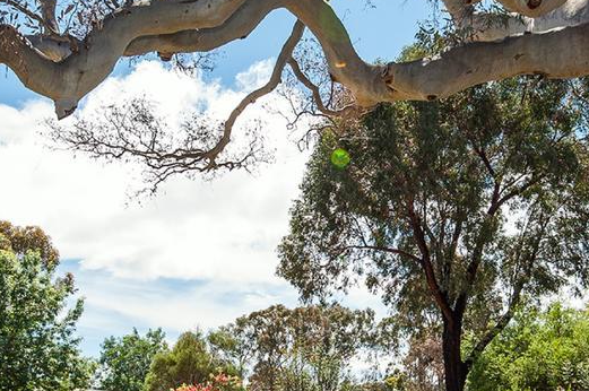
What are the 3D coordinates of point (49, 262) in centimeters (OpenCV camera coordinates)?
(-1441, 415, 4330)

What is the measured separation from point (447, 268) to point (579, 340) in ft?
13.0

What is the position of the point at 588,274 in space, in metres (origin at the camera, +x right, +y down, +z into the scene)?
(8.33, 2.23, 19.70)

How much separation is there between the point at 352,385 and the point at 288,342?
965 centimetres

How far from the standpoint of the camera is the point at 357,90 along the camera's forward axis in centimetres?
661

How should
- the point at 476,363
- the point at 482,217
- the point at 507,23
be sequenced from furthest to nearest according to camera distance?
the point at 476,363 → the point at 482,217 → the point at 507,23

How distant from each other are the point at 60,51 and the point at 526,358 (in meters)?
16.8

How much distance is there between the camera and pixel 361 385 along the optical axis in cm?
3337

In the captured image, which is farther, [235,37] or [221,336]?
[221,336]

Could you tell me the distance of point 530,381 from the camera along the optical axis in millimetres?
18461

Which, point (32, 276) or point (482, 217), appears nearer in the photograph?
point (482, 217)

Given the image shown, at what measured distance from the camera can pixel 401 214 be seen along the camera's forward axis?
19454mm

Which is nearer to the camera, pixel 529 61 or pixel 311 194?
pixel 529 61

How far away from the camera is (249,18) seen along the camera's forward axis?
638 centimetres

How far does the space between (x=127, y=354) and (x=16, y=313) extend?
123 feet

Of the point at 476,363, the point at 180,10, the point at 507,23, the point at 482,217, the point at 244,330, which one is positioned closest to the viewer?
the point at 180,10

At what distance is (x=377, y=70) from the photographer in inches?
255

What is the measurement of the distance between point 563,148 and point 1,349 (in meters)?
21.0

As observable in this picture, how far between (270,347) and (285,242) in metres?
22.2

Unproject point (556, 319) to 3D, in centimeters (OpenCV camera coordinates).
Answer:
(811, 382, 2135)

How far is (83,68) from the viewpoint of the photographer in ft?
16.2

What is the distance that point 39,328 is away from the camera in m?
28.8

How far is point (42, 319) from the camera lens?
2880 centimetres
